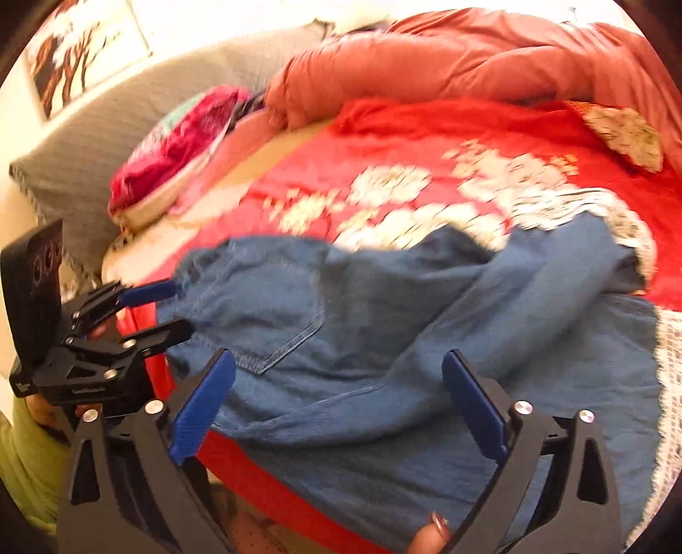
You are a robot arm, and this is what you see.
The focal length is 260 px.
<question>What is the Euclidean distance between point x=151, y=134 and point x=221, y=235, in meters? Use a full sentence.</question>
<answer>The segment joining point x=151, y=134 and point x=221, y=235 has a length of 0.659 m.</answer>
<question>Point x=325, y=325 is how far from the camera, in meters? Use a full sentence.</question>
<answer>Point x=325, y=325 has a depth from the camera of 0.184 m.</answer>
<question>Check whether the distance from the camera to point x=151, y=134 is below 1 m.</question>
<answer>yes</answer>
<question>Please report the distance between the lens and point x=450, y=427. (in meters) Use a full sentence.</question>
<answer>The camera sees point x=450, y=427 at a depth of 0.112 m.</answer>
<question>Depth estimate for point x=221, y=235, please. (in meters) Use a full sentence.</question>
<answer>The depth of point x=221, y=235 is 0.360 m.</answer>
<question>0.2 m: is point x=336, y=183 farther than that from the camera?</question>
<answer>yes</answer>
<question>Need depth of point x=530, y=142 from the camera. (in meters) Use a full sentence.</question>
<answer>The distance from the camera to point x=530, y=142 is 0.303 m.</answer>
